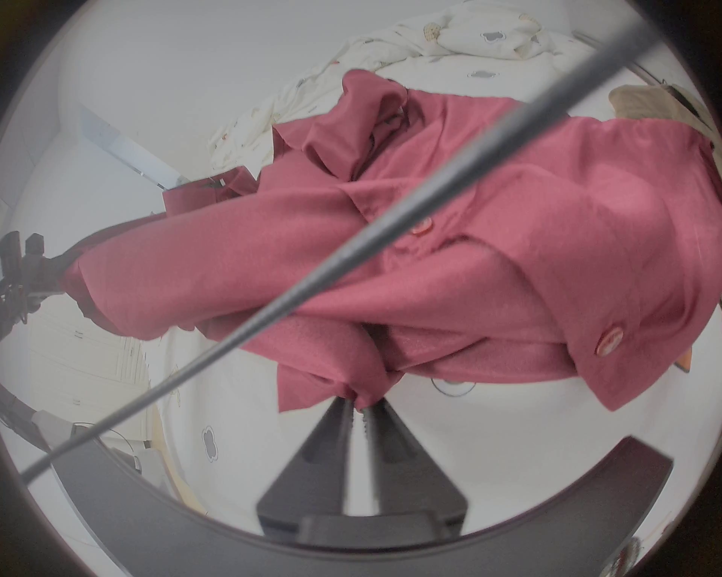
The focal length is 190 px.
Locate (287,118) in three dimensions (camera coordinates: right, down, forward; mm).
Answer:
(-246, -578, 502)

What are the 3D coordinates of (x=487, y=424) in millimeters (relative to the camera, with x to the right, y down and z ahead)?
(60, 63, 70)

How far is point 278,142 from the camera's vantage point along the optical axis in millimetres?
248

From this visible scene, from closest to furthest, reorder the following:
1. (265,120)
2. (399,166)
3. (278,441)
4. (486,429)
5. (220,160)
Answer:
(486,429)
(278,441)
(399,166)
(265,120)
(220,160)

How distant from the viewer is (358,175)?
16.7 cm

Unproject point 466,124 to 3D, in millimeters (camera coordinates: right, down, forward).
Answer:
(88, -138, 119)

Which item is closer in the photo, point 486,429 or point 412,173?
point 486,429

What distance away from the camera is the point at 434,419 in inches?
3.24

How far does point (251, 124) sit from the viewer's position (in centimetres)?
64.2

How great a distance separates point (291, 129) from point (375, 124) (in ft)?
0.452

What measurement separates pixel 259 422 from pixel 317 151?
9.64 inches

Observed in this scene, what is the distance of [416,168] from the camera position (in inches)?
5.33

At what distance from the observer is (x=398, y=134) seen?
160mm

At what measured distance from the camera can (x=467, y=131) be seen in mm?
116

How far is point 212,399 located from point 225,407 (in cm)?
3.6

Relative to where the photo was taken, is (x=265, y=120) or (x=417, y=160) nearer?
(x=417, y=160)

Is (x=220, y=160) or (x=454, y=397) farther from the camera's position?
(x=220, y=160)

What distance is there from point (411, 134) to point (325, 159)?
0.087 metres

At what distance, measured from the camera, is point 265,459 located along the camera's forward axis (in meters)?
0.117

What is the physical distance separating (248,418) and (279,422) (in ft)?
0.143

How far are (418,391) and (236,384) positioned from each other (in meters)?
0.172

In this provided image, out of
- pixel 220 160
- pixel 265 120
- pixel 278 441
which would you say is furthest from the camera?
pixel 220 160

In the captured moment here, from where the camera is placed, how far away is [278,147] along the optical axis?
25.5 cm
